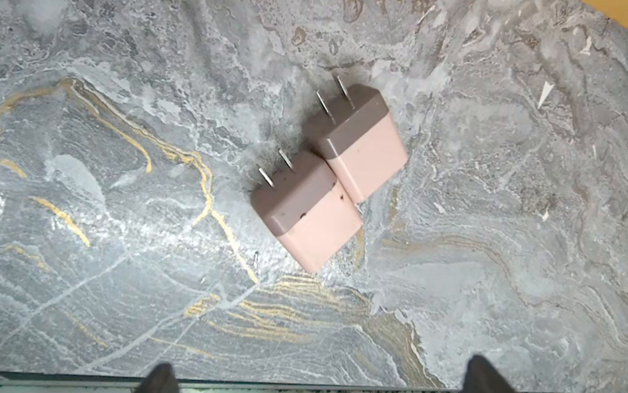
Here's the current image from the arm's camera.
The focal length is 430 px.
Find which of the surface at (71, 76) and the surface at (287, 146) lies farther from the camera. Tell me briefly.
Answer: The surface at (287, 146) is the farther one.
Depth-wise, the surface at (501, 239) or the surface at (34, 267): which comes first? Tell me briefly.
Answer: The surface at (34, 267) is closer.
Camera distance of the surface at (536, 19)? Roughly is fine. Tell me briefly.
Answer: I'd estimate 269 mm.
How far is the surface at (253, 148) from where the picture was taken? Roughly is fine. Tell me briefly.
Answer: The depth is 217 mm.
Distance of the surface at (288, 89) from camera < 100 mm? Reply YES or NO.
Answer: NO
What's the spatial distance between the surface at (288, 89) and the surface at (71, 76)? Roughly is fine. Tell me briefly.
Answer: Roughly 96 mm.
